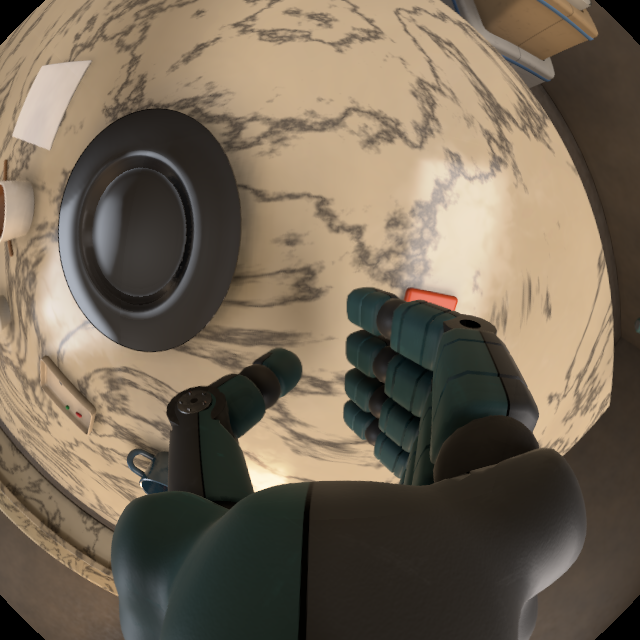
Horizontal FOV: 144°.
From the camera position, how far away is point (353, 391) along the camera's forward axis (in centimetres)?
16.3

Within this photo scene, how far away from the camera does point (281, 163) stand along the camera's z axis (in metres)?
0.176

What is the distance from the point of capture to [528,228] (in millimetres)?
190

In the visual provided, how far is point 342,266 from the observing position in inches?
8.25

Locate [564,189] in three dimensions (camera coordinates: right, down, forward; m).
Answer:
(0.284, -0.152, 0.168)

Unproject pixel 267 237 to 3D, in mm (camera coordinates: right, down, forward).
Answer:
(-43, -68, 199)

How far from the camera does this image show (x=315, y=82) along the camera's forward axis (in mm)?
146

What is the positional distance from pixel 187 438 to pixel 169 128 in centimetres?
22.8

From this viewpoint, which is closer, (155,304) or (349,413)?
(349,413)

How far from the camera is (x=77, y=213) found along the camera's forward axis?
163mm

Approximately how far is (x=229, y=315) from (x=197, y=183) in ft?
0.397

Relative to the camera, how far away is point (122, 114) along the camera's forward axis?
0.140 meters

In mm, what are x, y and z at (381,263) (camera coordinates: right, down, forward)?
(52, -48, 208)

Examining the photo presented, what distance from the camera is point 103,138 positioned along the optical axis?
0.136m

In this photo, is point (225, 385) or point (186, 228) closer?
point (225, 385)

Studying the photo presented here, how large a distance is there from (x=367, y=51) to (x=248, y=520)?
28.8 cm

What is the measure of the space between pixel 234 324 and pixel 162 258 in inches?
3.70

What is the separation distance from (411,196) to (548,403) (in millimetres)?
406

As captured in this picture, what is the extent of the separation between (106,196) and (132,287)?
10.2 cm

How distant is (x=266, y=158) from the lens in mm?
174

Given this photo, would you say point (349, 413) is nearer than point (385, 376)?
No

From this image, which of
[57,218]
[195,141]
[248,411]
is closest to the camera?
[248,411]

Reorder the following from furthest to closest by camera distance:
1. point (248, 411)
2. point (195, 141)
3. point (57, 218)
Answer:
point (57, 218) > point (195, 141) > point (248, 411)
